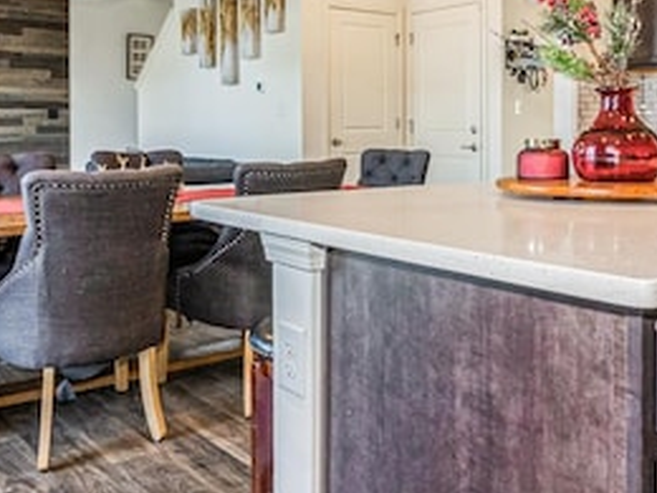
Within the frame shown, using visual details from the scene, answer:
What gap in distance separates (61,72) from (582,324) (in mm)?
9041

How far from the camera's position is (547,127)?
20.6ft

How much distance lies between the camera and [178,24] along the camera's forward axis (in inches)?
301

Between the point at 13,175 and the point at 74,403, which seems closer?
the point at 74,403

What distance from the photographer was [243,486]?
2451mm

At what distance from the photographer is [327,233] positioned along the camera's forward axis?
124 cm

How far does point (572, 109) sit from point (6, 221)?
8.80ft

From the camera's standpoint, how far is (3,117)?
8745mm

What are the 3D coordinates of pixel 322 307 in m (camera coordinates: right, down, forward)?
(-0.01, 0.10, 1.33)

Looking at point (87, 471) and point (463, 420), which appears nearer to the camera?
point (463, 420)

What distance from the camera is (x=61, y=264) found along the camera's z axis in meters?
2.40

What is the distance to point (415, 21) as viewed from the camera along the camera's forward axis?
647 centimetres

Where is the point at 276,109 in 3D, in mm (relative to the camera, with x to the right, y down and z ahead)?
(-425, -1140, 6442)

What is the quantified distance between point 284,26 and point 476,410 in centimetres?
552

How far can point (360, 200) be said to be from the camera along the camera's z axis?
1640mm

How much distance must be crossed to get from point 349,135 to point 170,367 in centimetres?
337

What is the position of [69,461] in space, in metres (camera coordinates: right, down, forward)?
(-0.83, 0.67, 2.66)

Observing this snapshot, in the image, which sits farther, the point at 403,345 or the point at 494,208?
the point at 494,208

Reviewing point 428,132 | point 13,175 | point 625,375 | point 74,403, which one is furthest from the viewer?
point 428,132

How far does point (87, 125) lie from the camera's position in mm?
9173

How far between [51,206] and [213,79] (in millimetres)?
5117

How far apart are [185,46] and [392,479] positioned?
6.86 m

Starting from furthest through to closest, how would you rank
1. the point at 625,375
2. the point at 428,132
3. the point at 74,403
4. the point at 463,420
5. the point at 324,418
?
the point at 428,132 → the point at 74,403 → the point at 324,418 → the point at 463,420 → the point at 625,375
